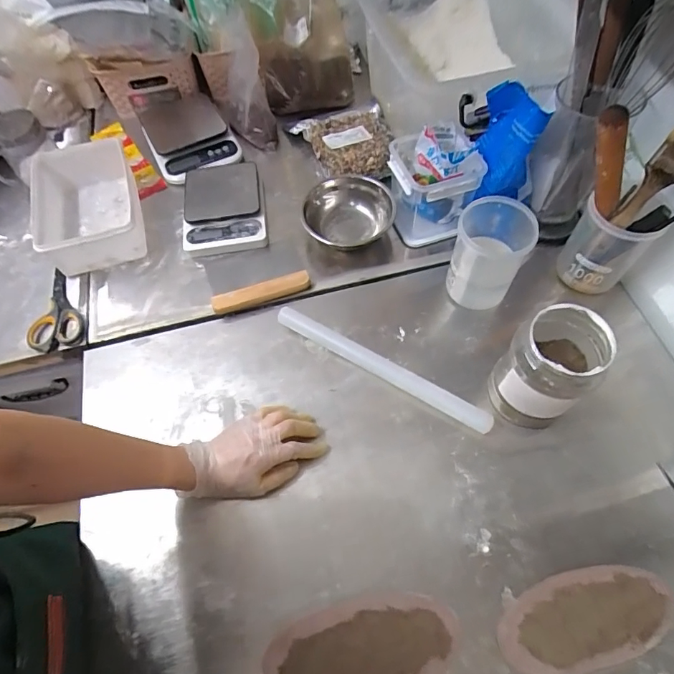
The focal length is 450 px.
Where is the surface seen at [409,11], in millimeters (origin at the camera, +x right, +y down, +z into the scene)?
(128, -572, 788)

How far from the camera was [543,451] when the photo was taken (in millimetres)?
558

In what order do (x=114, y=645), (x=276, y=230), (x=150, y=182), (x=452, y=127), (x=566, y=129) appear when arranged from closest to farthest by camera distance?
(x=114, y=645)
(x=566, y=129)
(x=452, y=127)
(x=276, y=230)
(x=150, y=182)

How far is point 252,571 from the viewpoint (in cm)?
51.8

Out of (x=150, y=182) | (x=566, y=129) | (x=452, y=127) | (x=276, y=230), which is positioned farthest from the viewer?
(x=150, y=182)

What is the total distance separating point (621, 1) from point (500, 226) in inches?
11.41

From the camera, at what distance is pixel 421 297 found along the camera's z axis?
674mm

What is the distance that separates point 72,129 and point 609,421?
106.4 centimetres

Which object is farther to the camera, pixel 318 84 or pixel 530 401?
pixel 318 84

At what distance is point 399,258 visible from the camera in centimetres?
70.1

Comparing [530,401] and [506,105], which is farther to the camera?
[506,105]

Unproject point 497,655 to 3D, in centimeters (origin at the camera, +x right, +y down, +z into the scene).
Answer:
(16.6, 32.8, 46.2)

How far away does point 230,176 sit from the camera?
2.576 feet

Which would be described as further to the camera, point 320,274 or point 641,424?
point 320,274

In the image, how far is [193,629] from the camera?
48.9 cm

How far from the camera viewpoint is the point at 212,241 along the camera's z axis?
0.720m

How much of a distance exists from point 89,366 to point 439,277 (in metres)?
0.532

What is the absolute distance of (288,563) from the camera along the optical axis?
52.1 centimetres

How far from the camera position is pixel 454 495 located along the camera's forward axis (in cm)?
53.8

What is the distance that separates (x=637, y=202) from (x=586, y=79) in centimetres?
16.8

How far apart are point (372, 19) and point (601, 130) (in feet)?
1.814

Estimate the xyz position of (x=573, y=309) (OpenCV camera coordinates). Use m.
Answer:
(0.251, -0.029, 0.476)

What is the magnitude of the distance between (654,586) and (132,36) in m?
1.033
